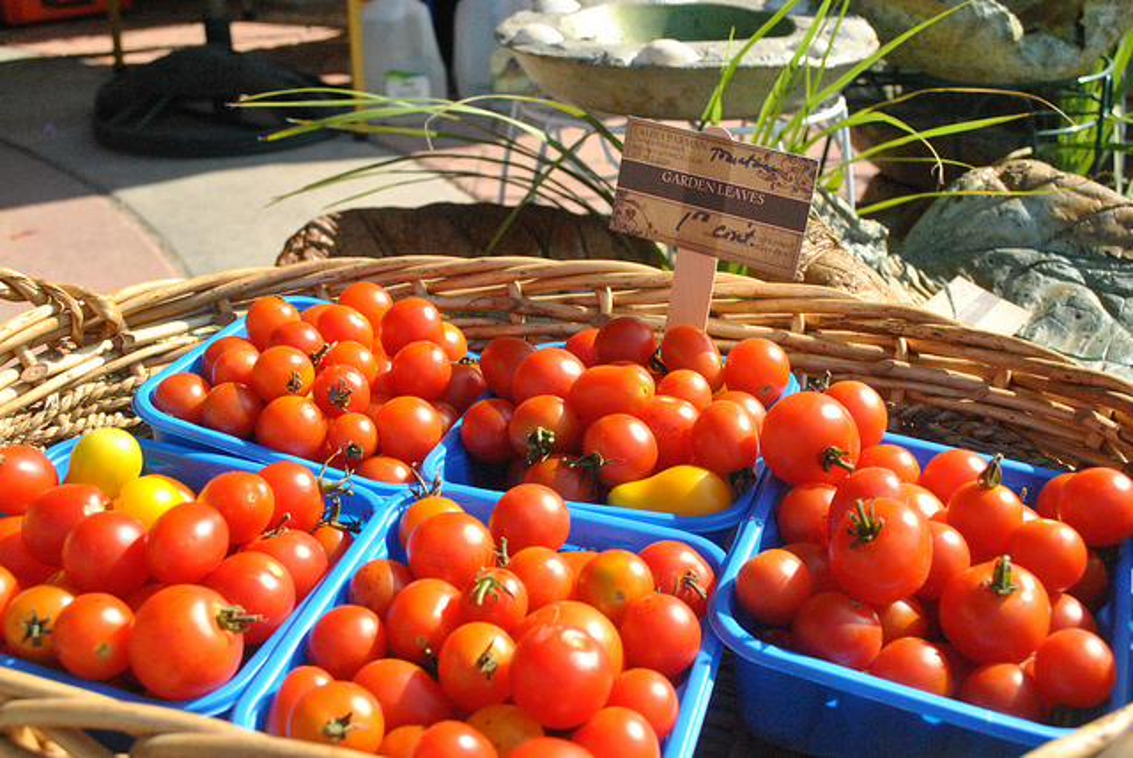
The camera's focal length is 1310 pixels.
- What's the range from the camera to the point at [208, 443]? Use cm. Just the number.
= 51.7
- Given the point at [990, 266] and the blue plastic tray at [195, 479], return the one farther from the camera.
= point at [990, 266]
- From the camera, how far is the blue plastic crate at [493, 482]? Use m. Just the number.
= 0.547
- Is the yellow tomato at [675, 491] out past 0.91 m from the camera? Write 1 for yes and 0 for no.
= 0
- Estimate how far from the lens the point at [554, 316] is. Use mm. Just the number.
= 603
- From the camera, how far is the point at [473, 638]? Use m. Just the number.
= 0.400
